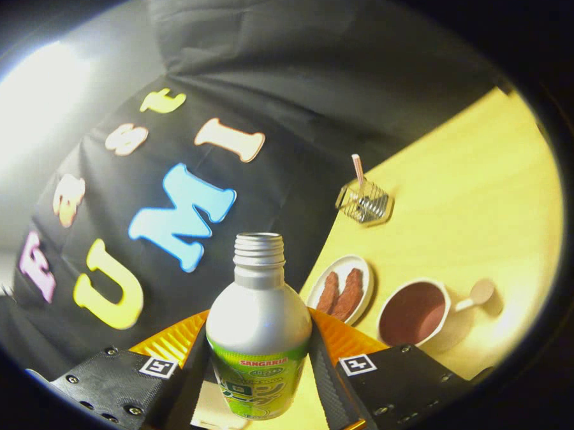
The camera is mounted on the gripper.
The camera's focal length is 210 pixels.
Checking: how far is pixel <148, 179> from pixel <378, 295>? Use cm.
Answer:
about 81.2 cm
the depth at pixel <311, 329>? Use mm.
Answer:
about 105 mm
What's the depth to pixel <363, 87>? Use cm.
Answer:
about 58.5 cm
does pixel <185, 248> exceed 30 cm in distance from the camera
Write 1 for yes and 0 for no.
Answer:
1
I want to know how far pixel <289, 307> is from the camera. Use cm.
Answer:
about 10.1 cm
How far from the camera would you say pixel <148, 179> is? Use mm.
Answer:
about 646 mm
